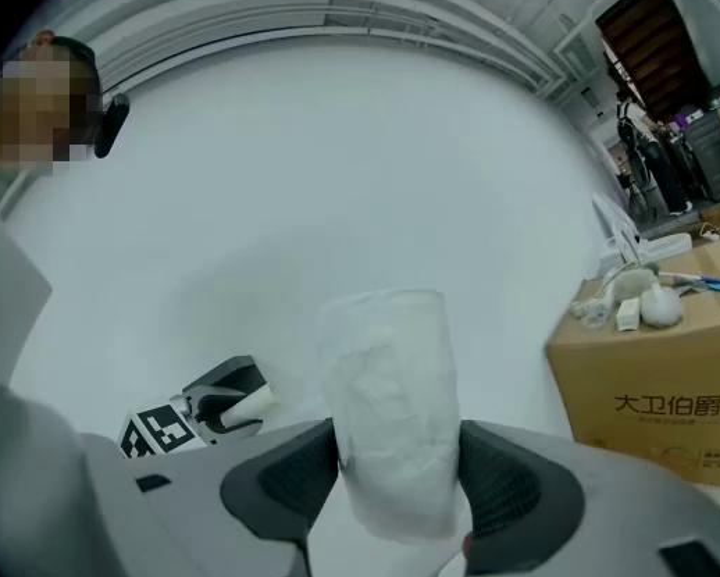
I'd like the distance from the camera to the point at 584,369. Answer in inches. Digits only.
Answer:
16.6
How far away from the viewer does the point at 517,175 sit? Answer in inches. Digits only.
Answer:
32.6
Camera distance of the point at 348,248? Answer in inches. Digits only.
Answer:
19.6
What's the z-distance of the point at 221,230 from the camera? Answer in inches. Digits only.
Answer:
17.5
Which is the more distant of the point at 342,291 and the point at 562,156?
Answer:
point at 562,156
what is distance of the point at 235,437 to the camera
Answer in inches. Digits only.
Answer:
10.2
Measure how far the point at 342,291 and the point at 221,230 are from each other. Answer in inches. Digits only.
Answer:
12.3
